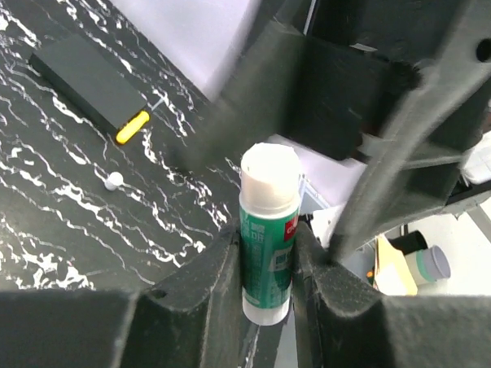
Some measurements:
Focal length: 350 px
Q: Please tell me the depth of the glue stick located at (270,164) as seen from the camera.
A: 0.101 meters.
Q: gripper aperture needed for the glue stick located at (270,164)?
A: Around 0.017 meters, I'd say.
